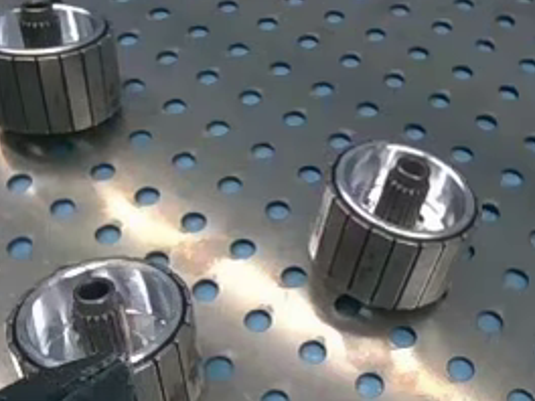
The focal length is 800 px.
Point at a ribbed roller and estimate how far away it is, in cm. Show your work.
Position in the image: (43, 53)
Opposite edges: (32, 2), (64, 131)
Size in the image = √((64 − 32)² + (131 − 2)²) = 133 px
Real size ≈ 3.4 cm
Distance from the camera = focal length × real size ÷ size in the image = 800 × 3.4 ÷ 133 = 20.5 cm
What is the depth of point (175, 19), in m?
0.260
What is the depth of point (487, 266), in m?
0.208
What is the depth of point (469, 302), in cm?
20.0
